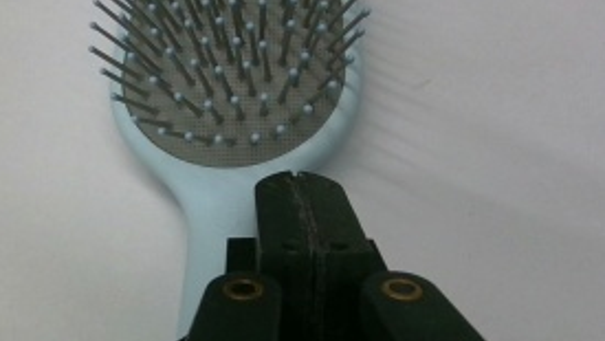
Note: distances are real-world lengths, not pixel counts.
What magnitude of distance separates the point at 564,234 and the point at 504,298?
0.024 metres

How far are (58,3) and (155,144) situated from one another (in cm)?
8.4

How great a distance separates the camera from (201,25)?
0.403ft

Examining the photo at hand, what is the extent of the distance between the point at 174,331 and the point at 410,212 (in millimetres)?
71

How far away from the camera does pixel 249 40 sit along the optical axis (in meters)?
0.122

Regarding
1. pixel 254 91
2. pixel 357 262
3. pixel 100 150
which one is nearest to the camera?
pixel 357 262

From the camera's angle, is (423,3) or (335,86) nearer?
(335,86)

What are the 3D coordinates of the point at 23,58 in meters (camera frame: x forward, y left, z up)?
(0.153, 0.094, 0.038)

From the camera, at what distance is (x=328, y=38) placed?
12.3cm

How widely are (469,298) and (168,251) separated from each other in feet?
0.269

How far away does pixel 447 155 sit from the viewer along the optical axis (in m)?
0.142

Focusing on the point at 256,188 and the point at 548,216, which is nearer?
the point at 256,188

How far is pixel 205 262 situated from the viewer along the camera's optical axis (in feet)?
0.355

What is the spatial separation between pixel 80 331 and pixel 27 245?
31mm

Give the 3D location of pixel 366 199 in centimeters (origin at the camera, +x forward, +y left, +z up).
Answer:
(13.8, -1.8, -0.8)

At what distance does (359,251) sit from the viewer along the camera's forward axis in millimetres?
77

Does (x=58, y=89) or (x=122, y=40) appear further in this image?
(x=58, y=89)

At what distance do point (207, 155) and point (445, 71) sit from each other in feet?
0.264

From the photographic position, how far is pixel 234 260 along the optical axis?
0.084 m

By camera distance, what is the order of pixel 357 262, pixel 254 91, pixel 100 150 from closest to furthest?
pixel 357 262, pixel 254 91, pixel 100 150

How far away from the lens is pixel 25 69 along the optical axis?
15.1 centimetres

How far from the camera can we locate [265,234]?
0.081 metres

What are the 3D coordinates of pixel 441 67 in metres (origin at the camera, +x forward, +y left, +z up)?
(0.152, -0.042, 0.032)
